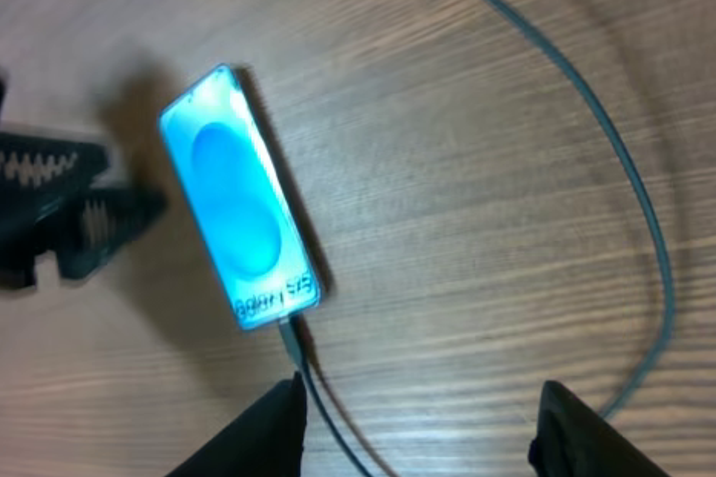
**Question:** Please say if the phone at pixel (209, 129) is on the left or right of the tool. Use a full sentence.
**Answer:** Relative to the end effector, the phone falls on the left.

**Question:** The phone is how far from the camera? Use a full sentence.
**Answer:** From the look of it, the phone is 288 millimetres from the camera.

